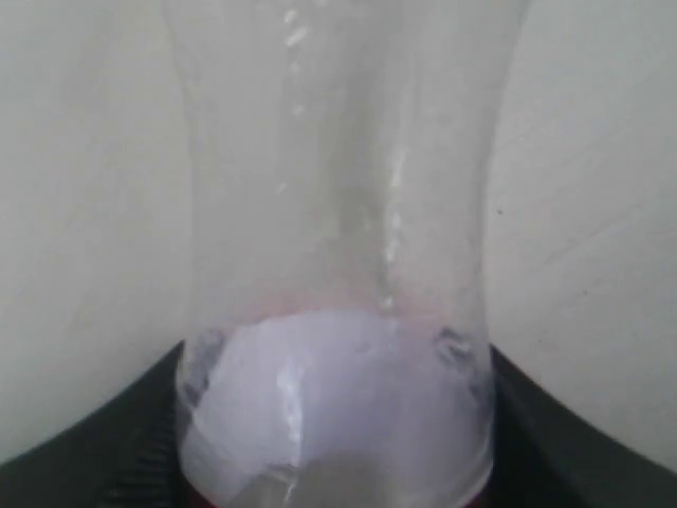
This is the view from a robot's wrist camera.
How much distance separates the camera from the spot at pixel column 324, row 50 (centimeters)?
Somewhere near 11.5 centimeters.
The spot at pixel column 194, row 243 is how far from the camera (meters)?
0.134 meters, roughly.
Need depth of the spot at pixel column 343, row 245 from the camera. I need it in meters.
The camera is 0.129 meters from the spot at pixel column 343, row 245.
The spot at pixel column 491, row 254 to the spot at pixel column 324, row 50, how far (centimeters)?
Roughly 6.1 centimeters in a straight line.
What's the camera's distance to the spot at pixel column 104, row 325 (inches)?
5.8 inches from the camera.
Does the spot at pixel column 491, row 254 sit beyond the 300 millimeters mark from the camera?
No
